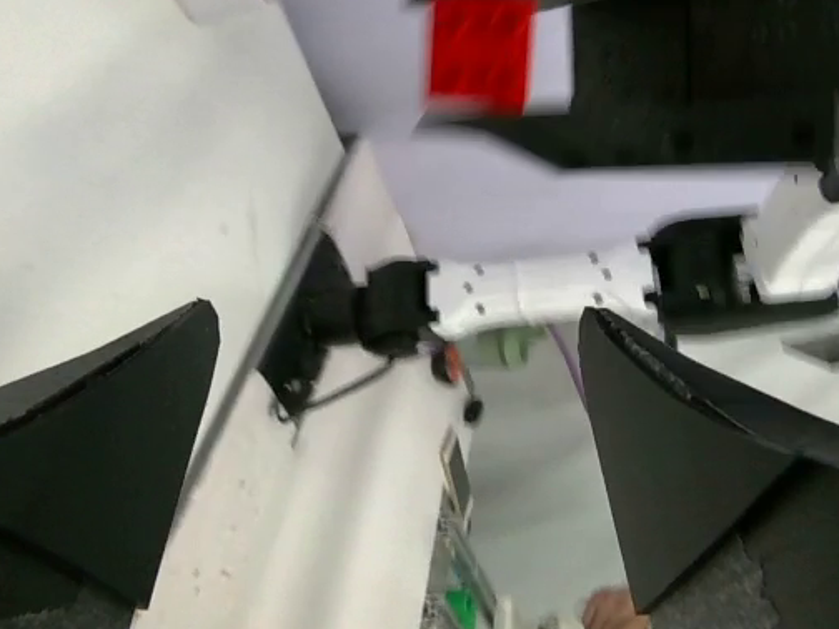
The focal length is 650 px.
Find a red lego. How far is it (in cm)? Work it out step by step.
Location: (481, 27)
Endpoints: (431, 47), (531, 55)
Size in the image = √((531 - 431)² + (55 - 47)²) = 100 px
True size ≈ 3.1 cm
Distance = focal length · true size / size in the image = 650 · 3.1 / 100 = 20.1 cm
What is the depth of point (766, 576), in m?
0.071
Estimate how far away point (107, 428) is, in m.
0.097
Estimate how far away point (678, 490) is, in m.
0.094
